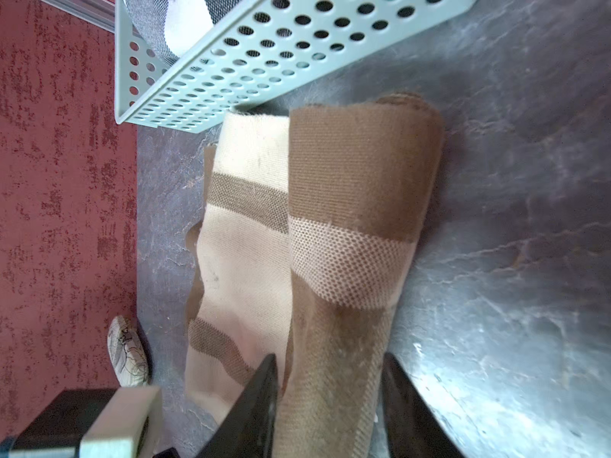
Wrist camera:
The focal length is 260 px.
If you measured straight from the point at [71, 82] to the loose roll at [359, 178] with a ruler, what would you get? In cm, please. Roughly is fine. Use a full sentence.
The real-world distance between the point at [71, 82] and the loose roll at [359, 178] is approximately 66cm.
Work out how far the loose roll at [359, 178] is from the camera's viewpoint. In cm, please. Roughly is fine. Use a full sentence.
The range from the camera to the loose roll at [359, 178] is 11cm.
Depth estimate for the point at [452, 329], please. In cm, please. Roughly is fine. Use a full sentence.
The depth of the point at [452, 329] is 14cm.
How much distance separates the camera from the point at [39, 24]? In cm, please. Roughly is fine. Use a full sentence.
The distance from the camera to the point at [39, 24] is 49cm.
